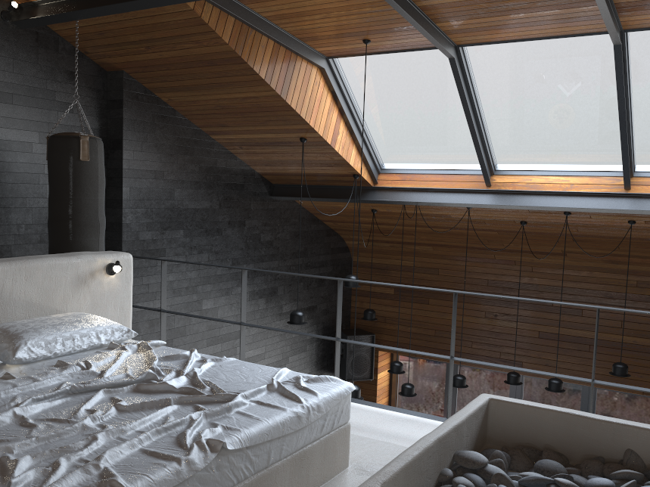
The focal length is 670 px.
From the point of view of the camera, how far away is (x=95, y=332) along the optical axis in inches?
149

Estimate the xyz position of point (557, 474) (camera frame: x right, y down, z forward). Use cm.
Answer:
(96, 96, 280)

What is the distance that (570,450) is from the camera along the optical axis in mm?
3133

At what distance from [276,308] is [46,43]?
424 centimetres

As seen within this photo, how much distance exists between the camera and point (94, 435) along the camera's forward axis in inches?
93.6

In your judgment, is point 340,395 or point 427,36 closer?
point 340,395

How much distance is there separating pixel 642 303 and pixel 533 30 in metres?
4.41

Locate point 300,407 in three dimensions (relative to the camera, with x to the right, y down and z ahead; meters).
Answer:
(-0.11, 0.72, 2.91)

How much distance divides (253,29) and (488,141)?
262 centimetres

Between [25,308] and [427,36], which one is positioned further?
[427,36]

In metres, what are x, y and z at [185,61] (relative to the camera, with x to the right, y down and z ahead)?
(-1.19, -1.55, 5.73)

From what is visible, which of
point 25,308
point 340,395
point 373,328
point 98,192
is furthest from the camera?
point 373,328

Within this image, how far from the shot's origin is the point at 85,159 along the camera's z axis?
505 centimetres

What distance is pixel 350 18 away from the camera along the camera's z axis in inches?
215

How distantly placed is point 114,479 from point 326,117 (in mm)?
5057

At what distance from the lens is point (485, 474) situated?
280 cm

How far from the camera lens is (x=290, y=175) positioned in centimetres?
788

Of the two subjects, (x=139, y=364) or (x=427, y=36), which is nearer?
(x=139, y=364)

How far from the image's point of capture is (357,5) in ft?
17.0

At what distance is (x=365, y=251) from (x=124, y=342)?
20.9ft

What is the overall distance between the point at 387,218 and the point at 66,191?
4.56 m

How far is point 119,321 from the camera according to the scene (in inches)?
179

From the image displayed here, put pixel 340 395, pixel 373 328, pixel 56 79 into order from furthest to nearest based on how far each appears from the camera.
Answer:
pixel 373 328, pixel 56 79, pixel 340 395
